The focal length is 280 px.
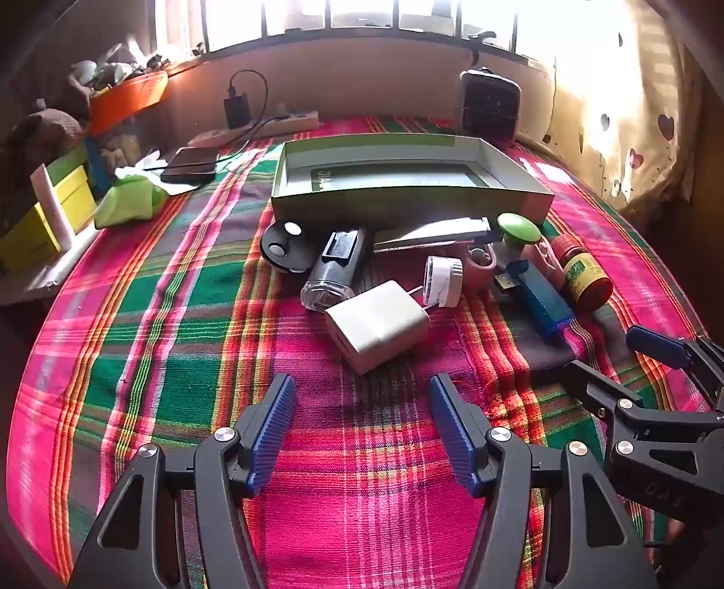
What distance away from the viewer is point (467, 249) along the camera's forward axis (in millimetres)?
162

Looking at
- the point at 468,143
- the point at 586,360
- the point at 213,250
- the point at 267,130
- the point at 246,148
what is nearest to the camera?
the point at 586,360

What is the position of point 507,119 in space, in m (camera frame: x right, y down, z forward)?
(0.247, -0.319, 0.345)

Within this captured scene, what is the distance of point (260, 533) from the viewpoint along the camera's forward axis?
3.14 inches

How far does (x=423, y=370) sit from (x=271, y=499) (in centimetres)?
9.1

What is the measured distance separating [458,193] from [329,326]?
0.138 m

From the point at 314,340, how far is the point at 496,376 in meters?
0.094

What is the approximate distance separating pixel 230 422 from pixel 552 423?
15.8 centimetres

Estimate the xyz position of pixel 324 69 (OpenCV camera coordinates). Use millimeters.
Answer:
(-78, -506, 428)

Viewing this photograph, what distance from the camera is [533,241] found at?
15.5cm

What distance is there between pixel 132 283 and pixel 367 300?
20.1 cm

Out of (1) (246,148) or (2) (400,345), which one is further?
(1) (246,148)

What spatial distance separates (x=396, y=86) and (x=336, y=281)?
22.62 inches

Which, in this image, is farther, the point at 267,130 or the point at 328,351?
the point at 267,130

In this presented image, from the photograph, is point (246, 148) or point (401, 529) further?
point (246, 148)

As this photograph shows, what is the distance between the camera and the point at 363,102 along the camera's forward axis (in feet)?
1.611

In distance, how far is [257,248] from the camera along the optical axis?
192mm

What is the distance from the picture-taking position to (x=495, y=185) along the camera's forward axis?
0.266m

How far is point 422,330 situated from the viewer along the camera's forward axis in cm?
13.1

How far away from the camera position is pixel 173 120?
448 millimetres

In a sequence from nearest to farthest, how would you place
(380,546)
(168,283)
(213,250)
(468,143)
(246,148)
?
(380,546), (168,283), (213,250), (468,143), (246,148)

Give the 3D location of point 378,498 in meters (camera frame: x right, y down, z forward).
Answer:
(0.007, 0.076, 0.093)

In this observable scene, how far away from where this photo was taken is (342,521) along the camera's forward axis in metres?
0.086
